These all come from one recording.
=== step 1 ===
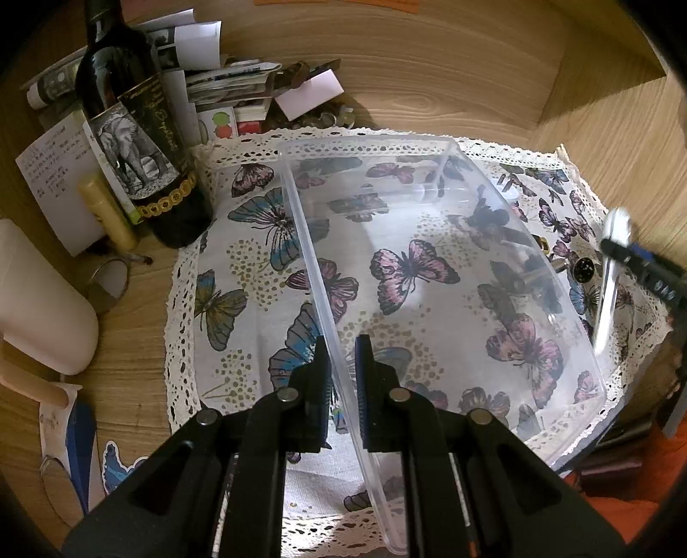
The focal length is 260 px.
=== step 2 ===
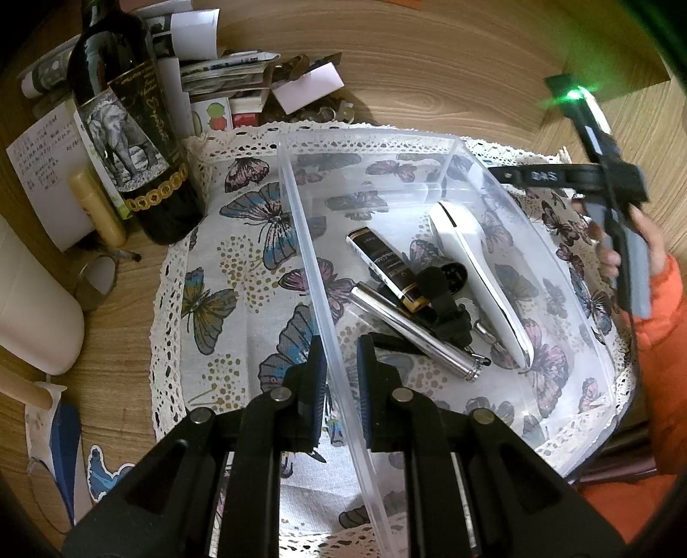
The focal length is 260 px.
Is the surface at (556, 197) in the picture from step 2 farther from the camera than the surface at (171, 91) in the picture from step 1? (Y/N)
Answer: Y
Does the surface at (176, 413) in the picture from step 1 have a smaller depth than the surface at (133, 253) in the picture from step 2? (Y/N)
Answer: Y
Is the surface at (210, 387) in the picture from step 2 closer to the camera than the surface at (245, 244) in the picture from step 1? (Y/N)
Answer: Y
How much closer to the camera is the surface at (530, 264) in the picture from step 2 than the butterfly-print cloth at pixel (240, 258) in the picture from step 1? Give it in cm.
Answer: 5.2
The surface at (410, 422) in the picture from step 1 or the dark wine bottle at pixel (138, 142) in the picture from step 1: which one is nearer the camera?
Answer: surface at (410, 422) in the picture from step 1
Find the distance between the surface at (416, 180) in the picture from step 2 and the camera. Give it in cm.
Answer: 23.3
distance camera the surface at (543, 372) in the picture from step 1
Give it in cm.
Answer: 17.3
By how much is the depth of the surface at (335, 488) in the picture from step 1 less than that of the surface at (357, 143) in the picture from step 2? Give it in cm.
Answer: 6.1
